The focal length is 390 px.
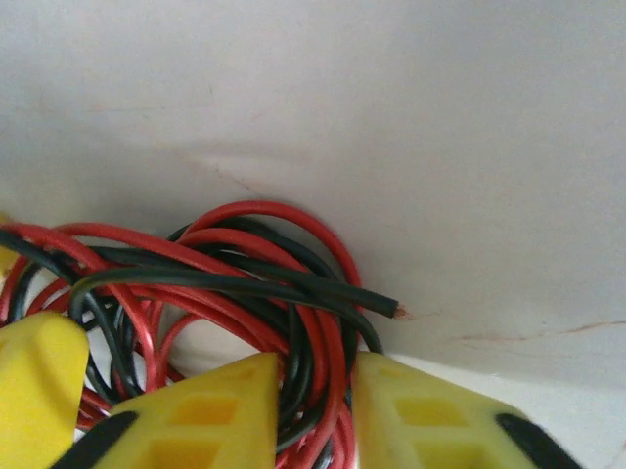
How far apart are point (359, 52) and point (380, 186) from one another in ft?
0.084

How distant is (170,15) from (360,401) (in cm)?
8.4

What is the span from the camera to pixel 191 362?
127 millimetres

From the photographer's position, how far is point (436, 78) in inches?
2.62

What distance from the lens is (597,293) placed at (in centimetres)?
7.4

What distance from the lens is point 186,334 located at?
0.121 meters

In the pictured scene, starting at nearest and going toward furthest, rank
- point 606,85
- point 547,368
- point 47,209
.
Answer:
1. point 606,85
2. point 547,368
3. point 47,209

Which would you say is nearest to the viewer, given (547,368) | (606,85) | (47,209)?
(606,85)

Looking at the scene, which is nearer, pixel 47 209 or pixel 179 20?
pixel 179 20

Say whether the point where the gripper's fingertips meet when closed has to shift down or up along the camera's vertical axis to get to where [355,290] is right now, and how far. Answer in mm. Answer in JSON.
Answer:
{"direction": "up", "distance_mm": 22}

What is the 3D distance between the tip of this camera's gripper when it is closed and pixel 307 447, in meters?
0.019

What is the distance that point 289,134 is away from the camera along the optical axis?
0.081 m

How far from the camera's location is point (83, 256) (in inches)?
3.57

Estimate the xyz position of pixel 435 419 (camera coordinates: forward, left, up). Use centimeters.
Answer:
(6.9, -2.3, -3.4)

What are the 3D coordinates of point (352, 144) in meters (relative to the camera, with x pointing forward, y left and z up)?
(0.077, -0.008, 0.018)

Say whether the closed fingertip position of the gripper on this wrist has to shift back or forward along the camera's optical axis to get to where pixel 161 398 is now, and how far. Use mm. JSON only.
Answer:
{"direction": "back", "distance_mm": 25}

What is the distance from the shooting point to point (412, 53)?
66 millimetres

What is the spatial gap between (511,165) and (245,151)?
0.054 m

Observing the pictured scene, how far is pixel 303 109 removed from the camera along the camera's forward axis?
0.077 m

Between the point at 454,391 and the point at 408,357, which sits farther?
the point at 408,357

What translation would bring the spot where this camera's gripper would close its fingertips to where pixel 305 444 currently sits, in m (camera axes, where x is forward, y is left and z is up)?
(0.001, 0.003, -0.018)

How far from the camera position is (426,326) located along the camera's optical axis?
0.091 m

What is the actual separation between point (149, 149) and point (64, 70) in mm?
28

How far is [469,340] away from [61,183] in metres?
0.119

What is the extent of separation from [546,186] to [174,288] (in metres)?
0.080

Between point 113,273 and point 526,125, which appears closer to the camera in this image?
point 526,125

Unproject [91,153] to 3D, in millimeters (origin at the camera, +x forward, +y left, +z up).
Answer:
(102, 59, 22)
